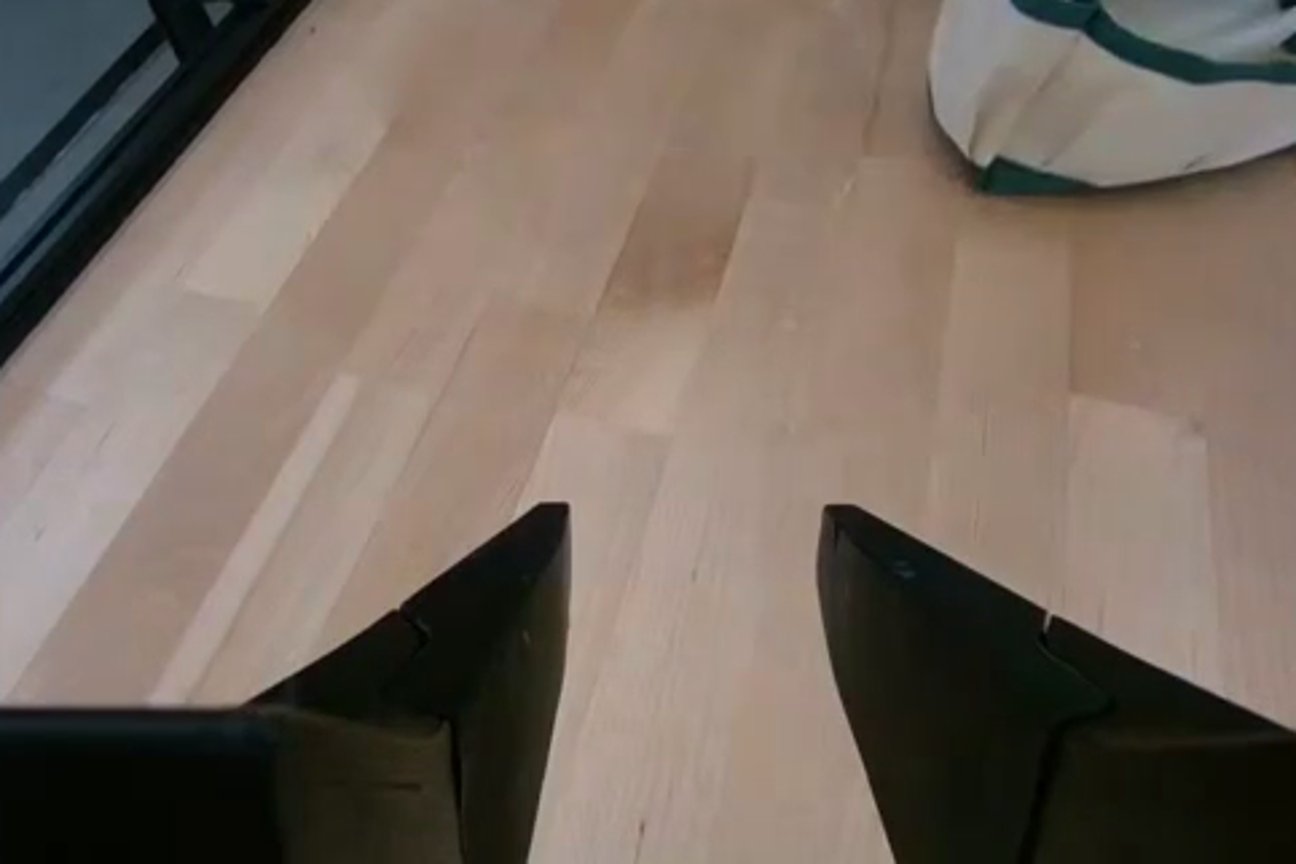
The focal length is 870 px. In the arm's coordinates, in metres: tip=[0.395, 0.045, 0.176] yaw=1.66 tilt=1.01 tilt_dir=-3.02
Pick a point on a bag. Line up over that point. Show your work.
Bag: pixel (1173, 30)
Spot straight below the gripper: (675, 836)
Offset right in the image ≈ 0.192 m
Offset up in the image ≈ 0.246 m
Image right, in the arm's axes = (cos(yaw), sin(yaw)) = (cos(1.66), sin(1.66)) = (-0.089, 0.996)
Image up, in the arm's axes = (-sin(yaw), cos(yaw)) = (-0.996, -0.089)
Move = offset right * image right + offset up * image up = 0.192 * (-0.089, 0.996) + 0.246 * (-0.996, -0.089) = (-0.262, 0.169) m
Target = tip + move = (0.395, 0.045) + (-0.262, 0.169) = (0.133, 0.214) m
Distance to move = sqrt((-0.262)^2 + 0.169^2) = 0.312 m
Already lined up (within 0.02 m)? 0.312 >= 0.02, so no
